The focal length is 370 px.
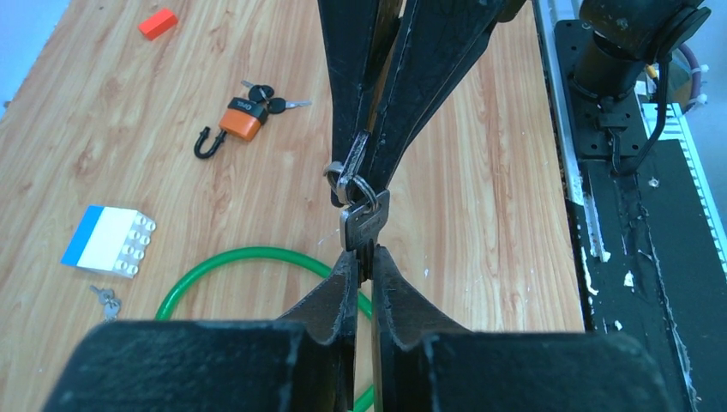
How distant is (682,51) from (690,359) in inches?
13.20

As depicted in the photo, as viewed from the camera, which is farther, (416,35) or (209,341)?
(416,35)

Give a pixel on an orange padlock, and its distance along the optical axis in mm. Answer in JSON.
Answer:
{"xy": [239, 120], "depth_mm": 428}

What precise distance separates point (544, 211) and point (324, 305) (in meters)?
0.338

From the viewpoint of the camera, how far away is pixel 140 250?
38.4 cm

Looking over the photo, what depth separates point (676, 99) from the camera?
0.409m

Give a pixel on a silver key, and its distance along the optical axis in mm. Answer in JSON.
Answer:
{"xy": [361, 227], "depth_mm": 120}

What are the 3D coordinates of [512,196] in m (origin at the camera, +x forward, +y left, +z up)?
(0.378, -0.145, 0.013)

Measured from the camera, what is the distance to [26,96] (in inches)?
19.96

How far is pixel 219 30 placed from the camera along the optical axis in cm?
52.5

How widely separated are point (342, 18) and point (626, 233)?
1.221 feet

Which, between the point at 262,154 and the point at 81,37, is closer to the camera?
the point at 262,154

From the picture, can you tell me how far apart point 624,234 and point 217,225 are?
0.409 m

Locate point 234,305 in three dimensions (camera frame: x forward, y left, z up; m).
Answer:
(0.358, 0.132, -0.093)

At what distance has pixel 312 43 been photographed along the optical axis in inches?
19.56

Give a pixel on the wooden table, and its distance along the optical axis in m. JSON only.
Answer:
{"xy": [480, 215], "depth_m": 0.373}

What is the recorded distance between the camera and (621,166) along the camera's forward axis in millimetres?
371

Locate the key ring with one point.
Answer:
[347, 182]

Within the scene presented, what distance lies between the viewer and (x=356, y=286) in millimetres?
100

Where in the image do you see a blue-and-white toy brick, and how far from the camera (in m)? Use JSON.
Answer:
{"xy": [107, 241], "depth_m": 0.365}

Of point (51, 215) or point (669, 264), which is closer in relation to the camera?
point (669, 264)

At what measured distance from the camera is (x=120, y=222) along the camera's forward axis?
1.222ft

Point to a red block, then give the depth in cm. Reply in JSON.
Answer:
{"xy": [157, 23], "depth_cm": 52.5}
